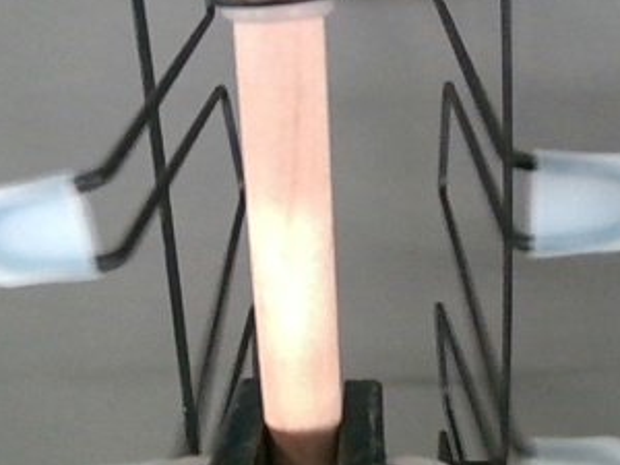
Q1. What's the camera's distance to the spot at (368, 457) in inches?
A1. 5.2in

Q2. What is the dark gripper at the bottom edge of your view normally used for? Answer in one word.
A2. Gripping

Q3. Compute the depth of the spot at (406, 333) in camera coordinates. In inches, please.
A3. 20.2in

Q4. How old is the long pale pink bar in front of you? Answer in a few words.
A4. Can't tell from the photo

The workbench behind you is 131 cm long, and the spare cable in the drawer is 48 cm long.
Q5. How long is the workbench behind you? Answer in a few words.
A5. 131 cm

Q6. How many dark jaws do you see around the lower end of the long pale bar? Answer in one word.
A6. Two

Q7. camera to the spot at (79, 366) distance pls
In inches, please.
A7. 21.1in

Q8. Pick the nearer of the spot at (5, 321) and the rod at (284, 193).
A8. the rod at (284, 193)

